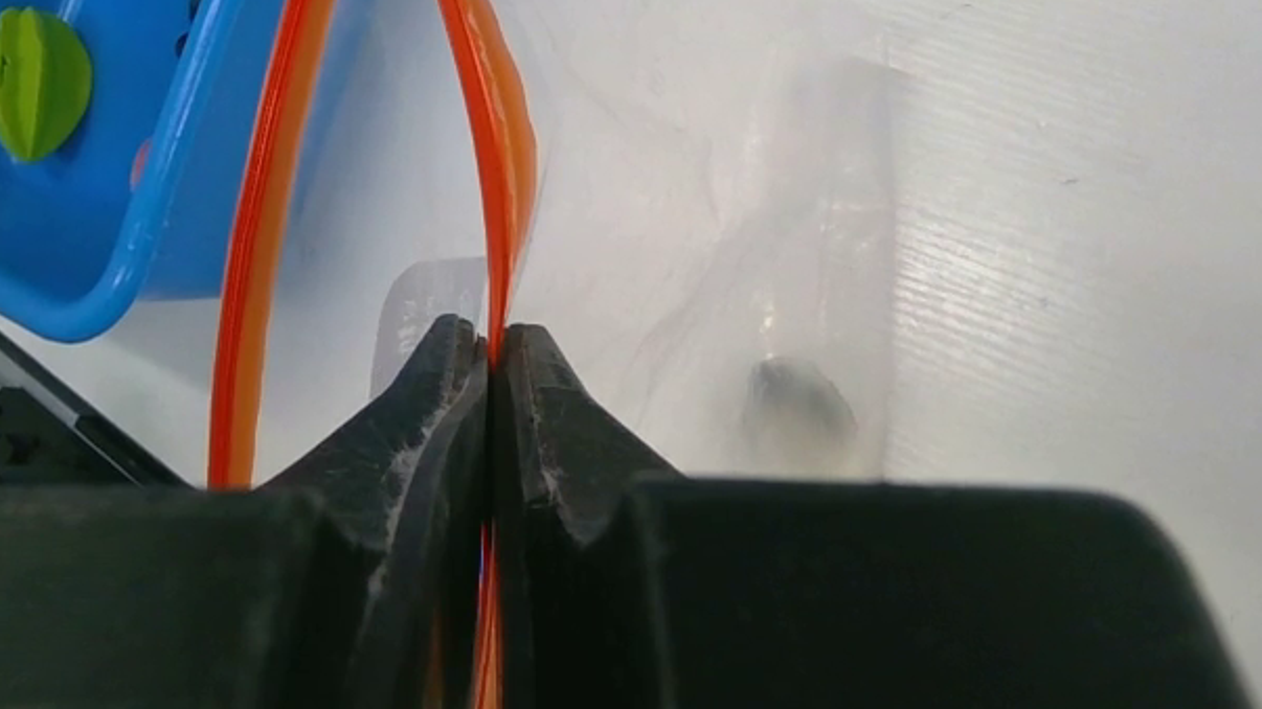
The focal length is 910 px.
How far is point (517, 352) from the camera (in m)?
0.12
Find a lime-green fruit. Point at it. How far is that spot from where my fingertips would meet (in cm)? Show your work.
Where the fingertips would meet: at (490, 339), depth ≈ 14.9 cm
Lime-green fruit: at (40, 65), depth ≈ 53.6 cm
Ahead = object depth − fingertip depth = 53.6 − 14.9 = 38.7 cm
Right of the fingertips ≈ -27.5 cm
Down from the fingertips ≈ -11.5 cm
Straight-line distance = √(ahead² + right² + down²) = √(38.7² + (-27.5)² + (-11.5)²) = 48.8 cm
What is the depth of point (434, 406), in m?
0.10
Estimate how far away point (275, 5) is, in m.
0.39
